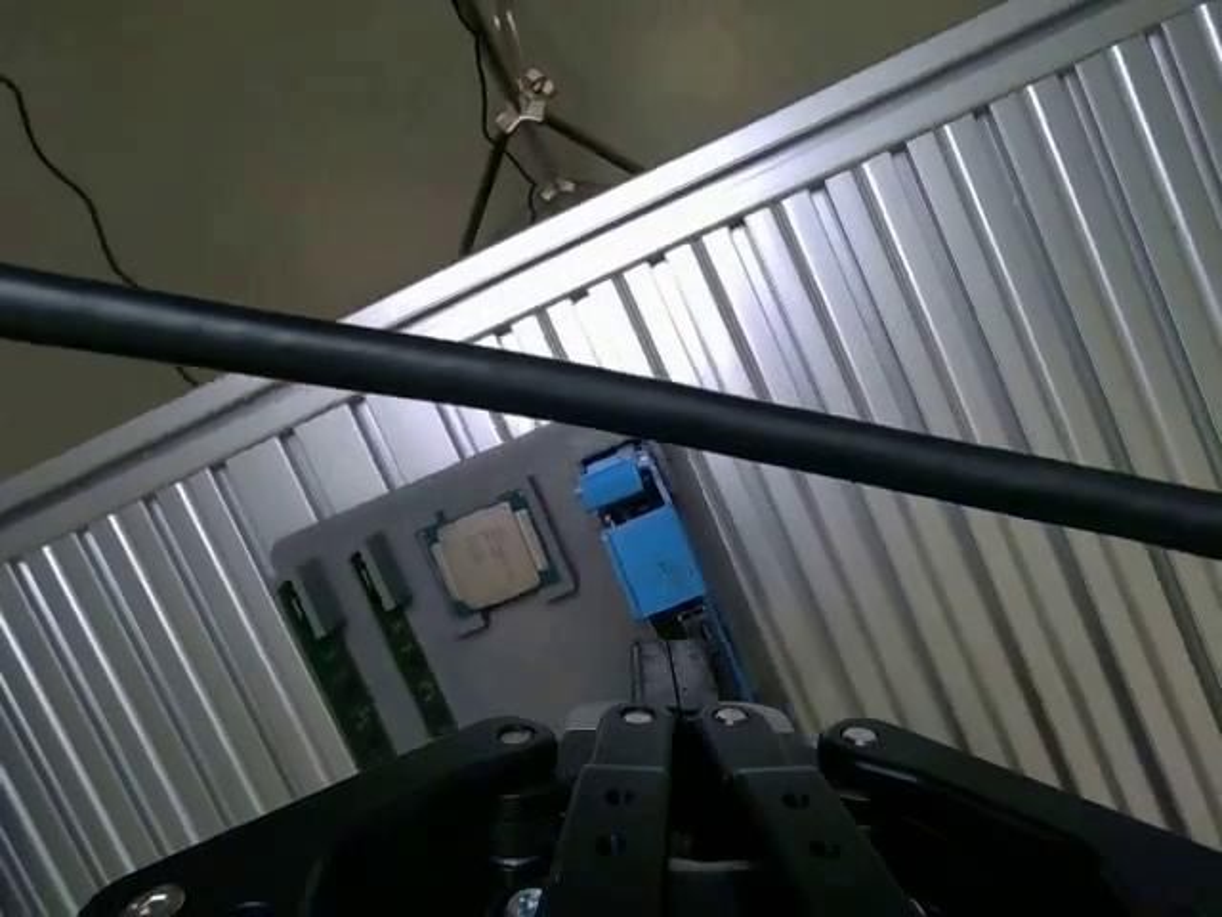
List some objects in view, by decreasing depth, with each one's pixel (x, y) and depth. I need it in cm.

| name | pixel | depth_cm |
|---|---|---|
| black tube | [499, 148] | 87.0 |
| black tube | [552, 121] | 81.6 |
| metal tripod | [527, 96] | 80.3 |
| black tube | [506, 83] | 74.3 |
| computer processor chip | [495, 554] | 34.5 |
| blue plastic part | [652, 556] | 20.0 |
| blue plastic part | [611, 480] | 19.6 |

